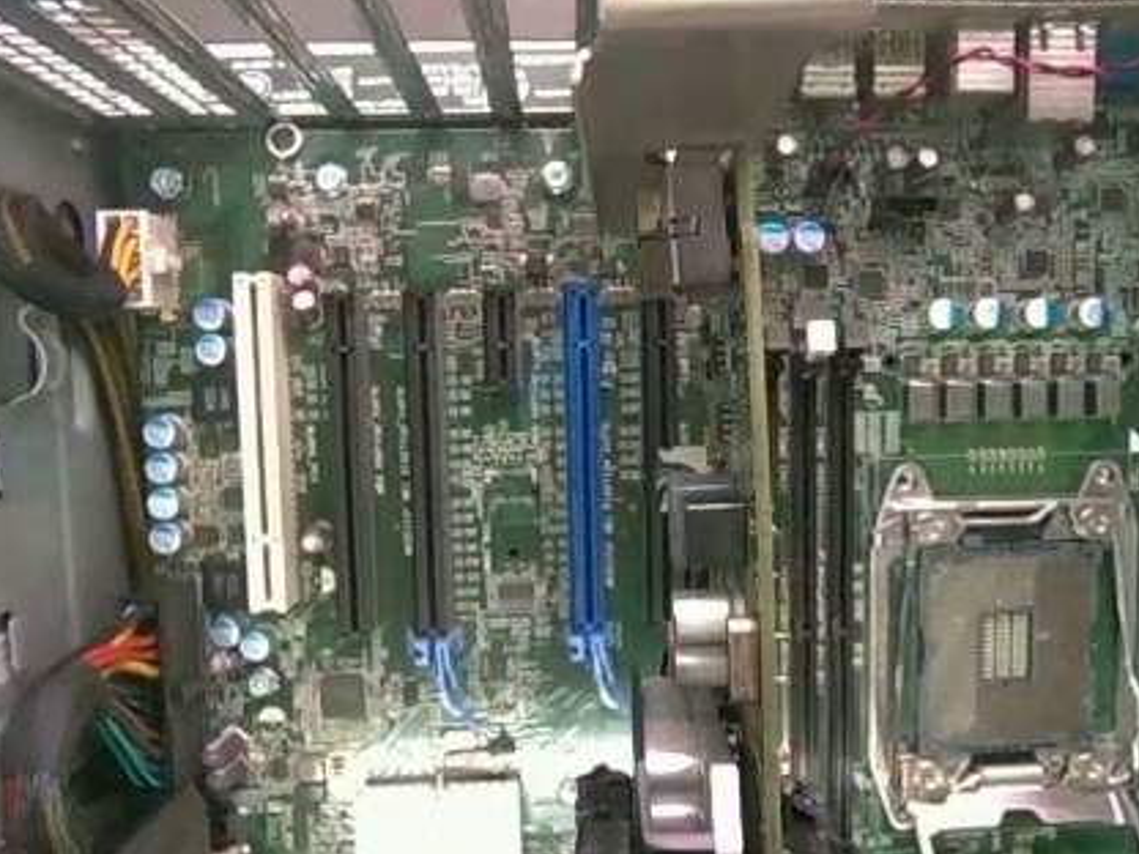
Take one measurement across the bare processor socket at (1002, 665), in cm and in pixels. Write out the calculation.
True span ≈ 8.0 cm
Opposite edges: (1000, 500), (1005, 790)
Apparent span = √((1005 - 1000)² + (790 - 500)²) = 290 px
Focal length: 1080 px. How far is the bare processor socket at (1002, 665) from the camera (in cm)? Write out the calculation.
Distance from the camera = focal length × true span / apparent span = 1080 × 8.0 / 290 = 29.8 cm
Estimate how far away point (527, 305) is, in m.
0.284
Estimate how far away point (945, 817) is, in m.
0.292
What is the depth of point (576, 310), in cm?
27.7
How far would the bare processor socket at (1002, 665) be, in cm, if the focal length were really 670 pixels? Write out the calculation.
Distance from the camera = focal length × true span / apparent span = 670 × 8.0 / 290 = 18.5 cm
